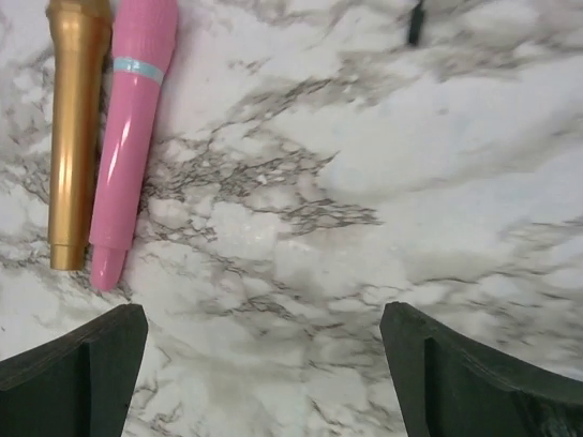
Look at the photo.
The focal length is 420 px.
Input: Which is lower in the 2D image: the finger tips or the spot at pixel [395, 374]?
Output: The spot at pixel [395, 374] is lower in the 2D image.
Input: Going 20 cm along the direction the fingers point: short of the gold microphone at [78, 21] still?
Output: yes
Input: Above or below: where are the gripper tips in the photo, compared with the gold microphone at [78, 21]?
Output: The gripper tips appear below the gold microphone at [78, 21] in the photo.
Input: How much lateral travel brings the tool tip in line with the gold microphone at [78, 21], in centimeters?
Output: About 14.7 cm to the left.
